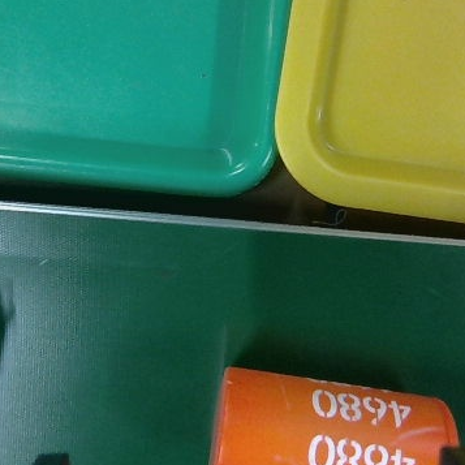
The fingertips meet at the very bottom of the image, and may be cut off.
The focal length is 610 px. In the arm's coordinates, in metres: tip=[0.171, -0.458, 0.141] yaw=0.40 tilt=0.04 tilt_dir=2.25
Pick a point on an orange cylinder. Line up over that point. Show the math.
Orange cylinder: pixel (302, 446)
Spot straight below the gripper: (242, 403)
Gap right in the image ~ 0.020 m
Gap up in the image ~ -0.013 m
Image right, in the arm's axes = (cos(yaw), sin(yaw)) = (cos(0.40), sin(0.40)) = (0.921, 0.389)
Image up, in the arm's axes = (-sin(yaw), cos(yaw)) = (-0.389, 0.921)
Move = gap right * image right + gap up * image up = 0.020 * (0.921, 0.389) + (-0.013) * (-0.389, 0.921) = (0.023, -0.004) m
Goal = tip + move = (0.171, -0.458) + (0.023, -0.004) = (0.194, -0.462) m
Length of the move = sqrt(0.023**2 + (-0.004)**2) = 0.023 m
Already lined up (within 0.02 m)? 0.023 >= 0.02, so no
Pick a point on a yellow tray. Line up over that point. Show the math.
Yellow tray: pixel (451, 89)
Spot straight below the gripper: (242, 403)
Gap right in the image ~ 0.105 m
Gap up in the image ~ 0.120 m
Image right, in the arm's axes = (cos(yaw), sin(yaw)) = (cos(0.40), sin(0.40)) = (0.921, 0.389)
Image up, in the arm's axes = (-sin(yaw), cos(yaw)) = (-0.389, 0.921)
Move = gap right * image right + gap up * image up = 0.105 * (0.921, 0.389) + 0.120 * (-0.389, 0.921) = (0.050, 0.151) m
Goal = tip + move = (0.171, -0.458) + (0.050, 0.151) = (0.221, -0.307) m
Length of the move = sqrt(0.050**2 + 0.151**2) = 0.159 m
Already lined up (within 0.02 m)? 0.159 >= 0.02, so no
